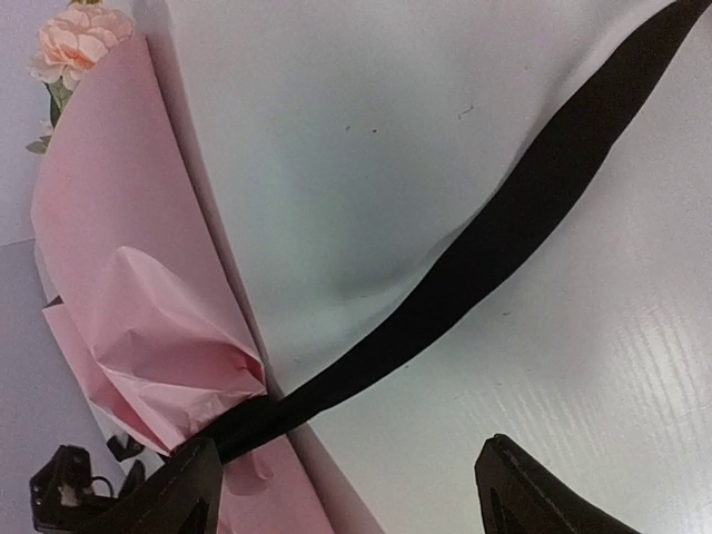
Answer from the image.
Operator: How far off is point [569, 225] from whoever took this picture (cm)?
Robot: about 11.9cm
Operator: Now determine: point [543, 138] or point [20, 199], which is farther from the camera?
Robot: point [20, 199]
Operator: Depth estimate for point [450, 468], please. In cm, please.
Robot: about 16.8cm
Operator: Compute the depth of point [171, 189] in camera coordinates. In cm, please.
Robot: about 20.2cm
